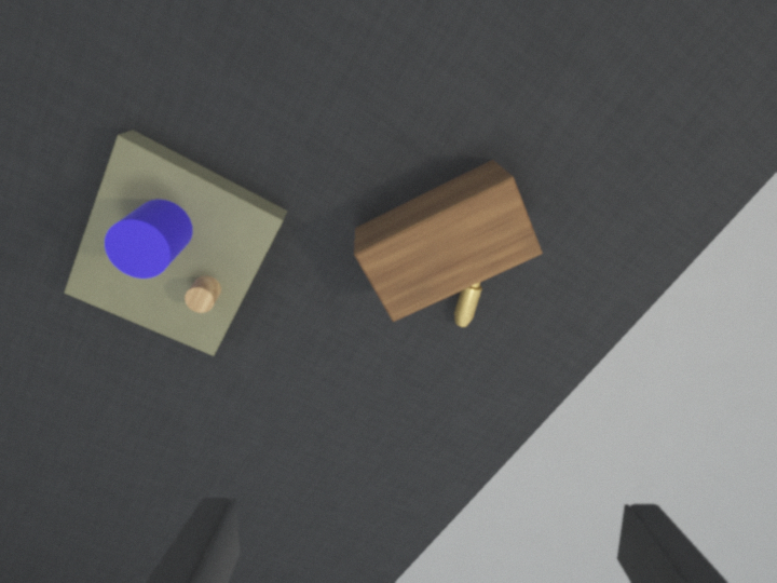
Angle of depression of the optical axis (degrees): 64
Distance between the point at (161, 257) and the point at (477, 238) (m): 0.18
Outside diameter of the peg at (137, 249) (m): 0.03
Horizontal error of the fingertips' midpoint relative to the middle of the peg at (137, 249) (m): 0.14
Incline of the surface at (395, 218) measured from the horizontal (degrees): 90
